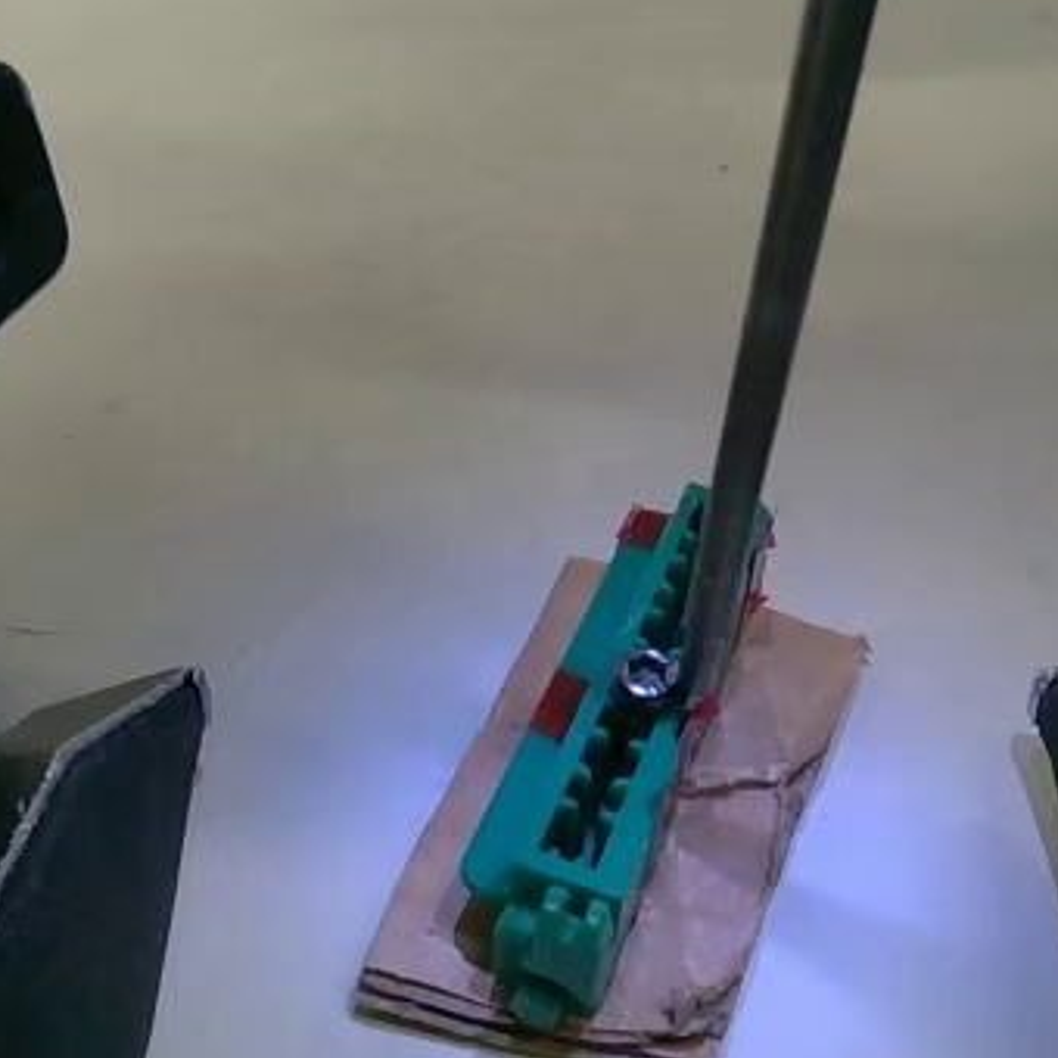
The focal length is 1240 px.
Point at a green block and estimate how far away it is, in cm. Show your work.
Location: (561, 854)
Edge pixels: (530, 728), (677, 777)
Size in pixels = √((677 - 530)² + (777 - 728)²) = 155 px
Real size ≈ 1.2 cm
Distance = focal length × real size / size in pixels = 1240 × 1.2 / 155 = 9.6 cm
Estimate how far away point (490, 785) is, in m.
0.10
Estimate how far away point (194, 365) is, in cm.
14.9
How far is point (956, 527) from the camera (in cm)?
12.9
